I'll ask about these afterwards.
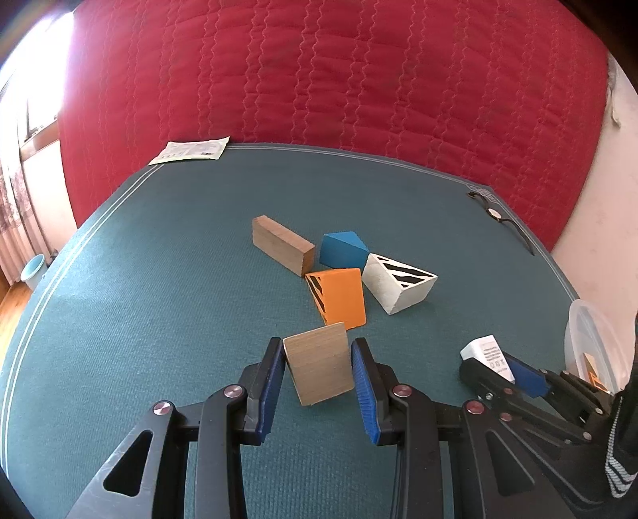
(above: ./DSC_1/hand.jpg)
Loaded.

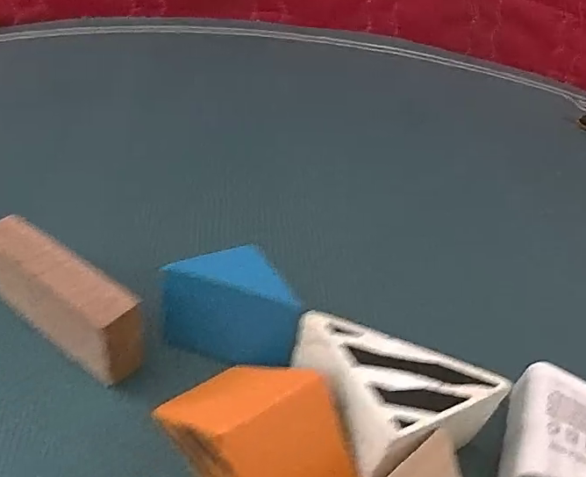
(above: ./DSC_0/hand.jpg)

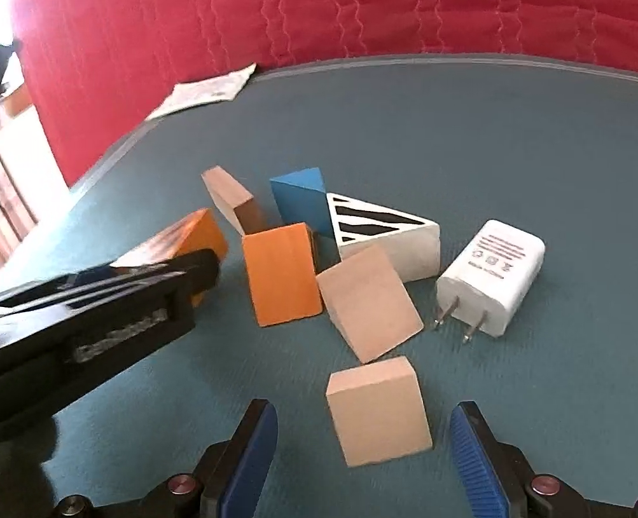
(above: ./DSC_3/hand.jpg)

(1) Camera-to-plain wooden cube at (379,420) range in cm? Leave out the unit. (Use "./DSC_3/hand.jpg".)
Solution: 12
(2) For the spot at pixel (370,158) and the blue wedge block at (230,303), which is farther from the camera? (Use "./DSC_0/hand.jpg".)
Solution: spot at pixel (370,158)
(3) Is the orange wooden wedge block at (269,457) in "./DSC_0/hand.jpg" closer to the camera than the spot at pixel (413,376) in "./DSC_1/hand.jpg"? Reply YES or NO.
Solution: YES
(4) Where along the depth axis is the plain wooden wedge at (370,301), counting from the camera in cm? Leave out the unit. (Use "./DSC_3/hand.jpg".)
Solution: 15
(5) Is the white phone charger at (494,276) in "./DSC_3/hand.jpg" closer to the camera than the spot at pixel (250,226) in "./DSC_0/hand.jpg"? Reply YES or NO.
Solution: YES
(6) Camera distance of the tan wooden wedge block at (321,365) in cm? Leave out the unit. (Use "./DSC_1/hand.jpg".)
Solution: 11
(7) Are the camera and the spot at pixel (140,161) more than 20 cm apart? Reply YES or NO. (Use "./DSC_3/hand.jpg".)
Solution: YES
